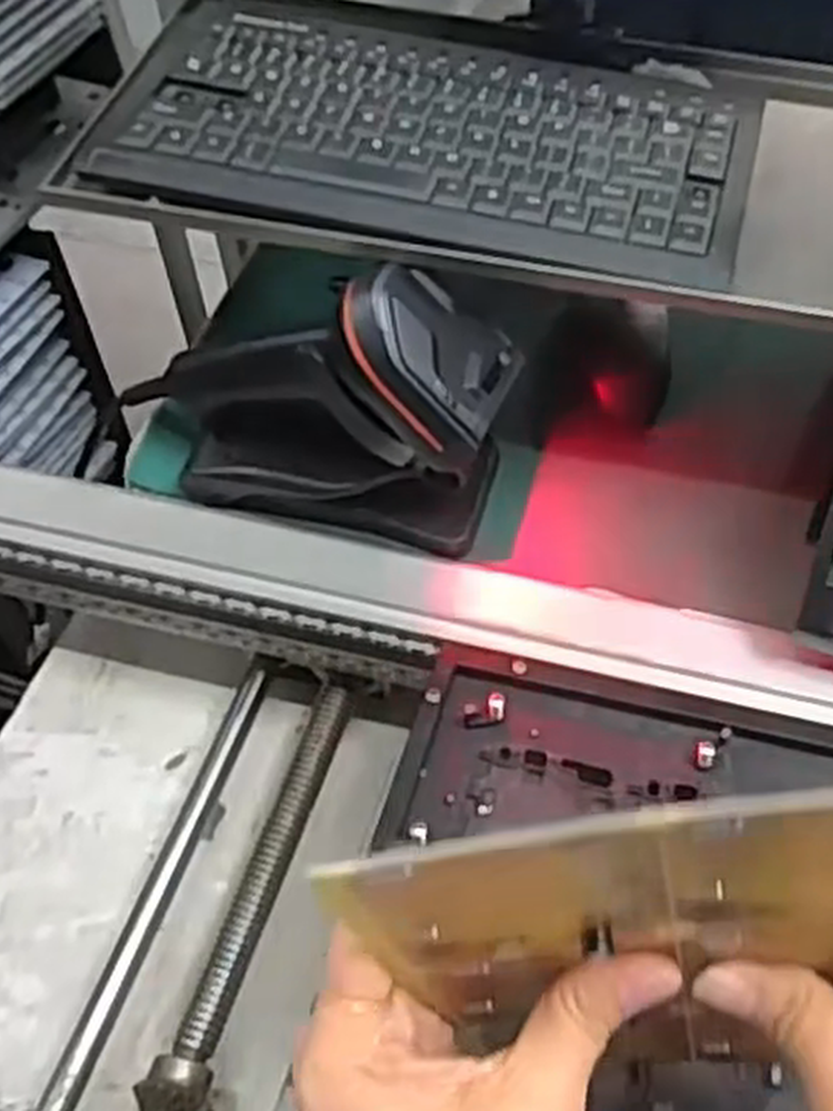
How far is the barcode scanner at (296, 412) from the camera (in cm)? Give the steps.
Edge pixels: (120, 396), (494, 477)
Physical size ≈ 19.2 cm
Size in pixels = sqrt((494 - 120)^2 + (477 - 396)^2) = 383 px
Focal length ≈ 1090 px
Distance from the camera = focal length * physical size / size in pixels = 1090 * 19.2 / 383 = 54.6 cm
